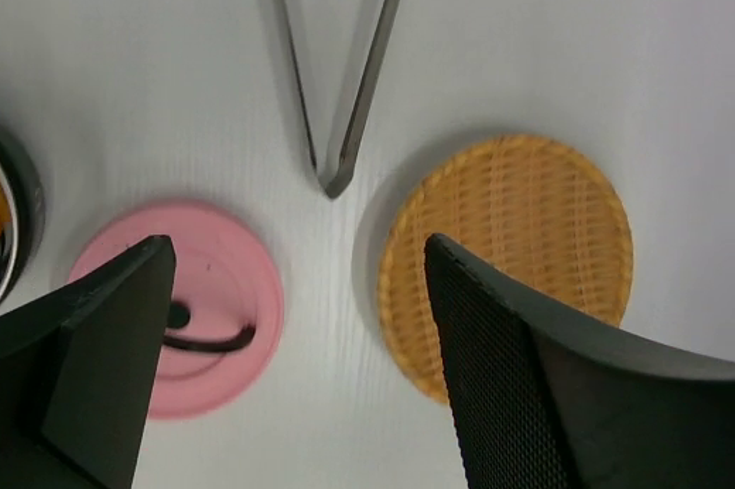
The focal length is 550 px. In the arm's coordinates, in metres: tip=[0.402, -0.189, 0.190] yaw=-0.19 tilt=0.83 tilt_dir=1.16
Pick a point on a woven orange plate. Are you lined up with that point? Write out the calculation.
Woven orange plate: at (518, 198)
Spot straight below the gripper: (227, 192)
Error right in the picture ≈ 0.179 m
Error up in the picture ≈ -0.006 m
Picture right, in the arm's axes = (cos(yaw), sin(yaw)) = (cos(-0.19), sin(-0.19)) = (0.982, -0.189)
Picture up, in the arm's axes = (-sin(yaw), cos(yaw)) = (0.189, 0.982)
Move = error right × picture right + error up × picture up = 0.179 × (0.982, -0.189) + (-0.006) × (0.189, 0.982) = (0.175, -0.040) m
Target = tip + move = (0.402, -0.189) + (0.175, -0.040) = (0.577, -0.229) m
Distance to move = √(0.175² + (-0.040)²) = 0.180 m
Lined up (within 0.02 m)? 0.180 ≥ 0.02, so no
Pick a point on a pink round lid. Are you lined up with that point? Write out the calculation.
Pink round lid: at (225, 276)
Spot straight below the gripper: (227, 192)
Error right in the picture ≈ -0.003 m
Error up in the picture ≈ -0.045 m
Picture right, in the arm's axes = (cos(yaw), sin(yaw)) = (cos(-0.19), sin(-0.19)) = (0.982, -0.189)
Picture up, in the arm's axes = (-sin(yaw), cos(yaw)) = (0.189, 0.982)
Move = error right × picture right + error up × picture up = -0.003 × (0.982, -0.189) + (-0.045) × (0.189, 0.982) = (-0.011, -0.044) m
Target = tip + move = (0.402, -0.189) + (-0.011, -0.044) = (0.391, -0.233) m
Distance to move = √((-0.011)² + (-0.044)²) = 0.045 m
Lined up (within 0.02 m)? 0.045 ≥ 0.02, so no
